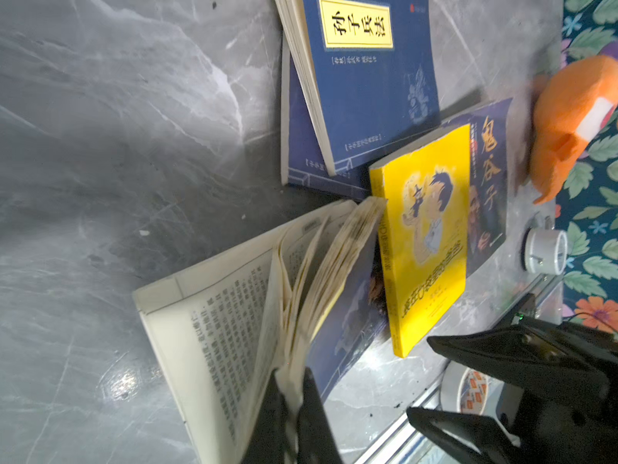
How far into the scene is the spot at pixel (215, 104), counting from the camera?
0.185 meters
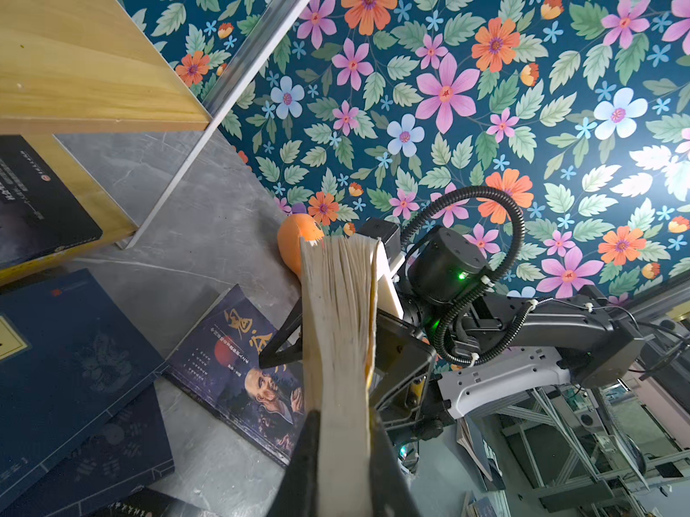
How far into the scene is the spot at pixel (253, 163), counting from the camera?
0.798 meters
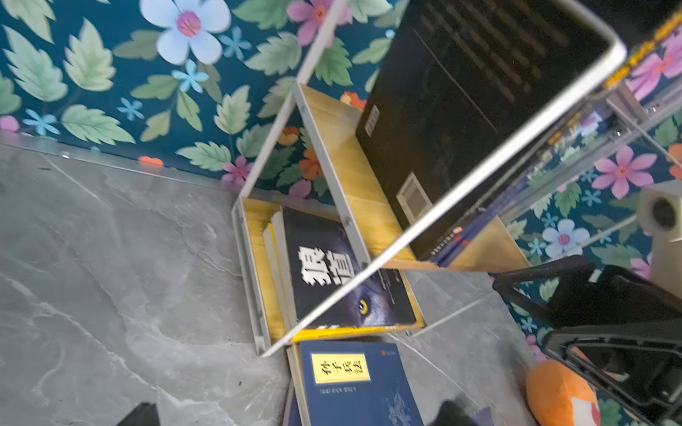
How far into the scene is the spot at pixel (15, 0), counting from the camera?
0.266 meters
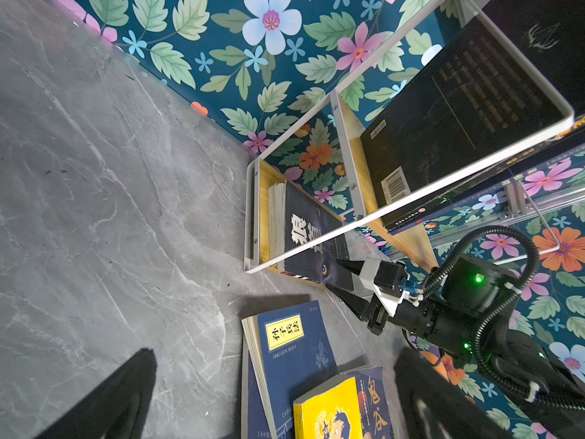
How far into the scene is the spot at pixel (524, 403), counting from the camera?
0.294 meters
